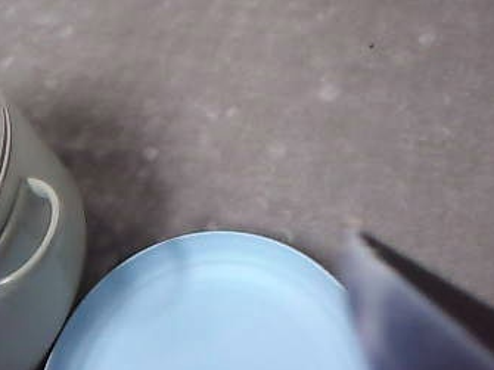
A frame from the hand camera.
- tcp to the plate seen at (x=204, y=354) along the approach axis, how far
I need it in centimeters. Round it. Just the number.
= 21
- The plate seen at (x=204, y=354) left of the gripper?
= no
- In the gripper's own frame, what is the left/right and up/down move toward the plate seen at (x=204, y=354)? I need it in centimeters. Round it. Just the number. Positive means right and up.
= [2, -21]
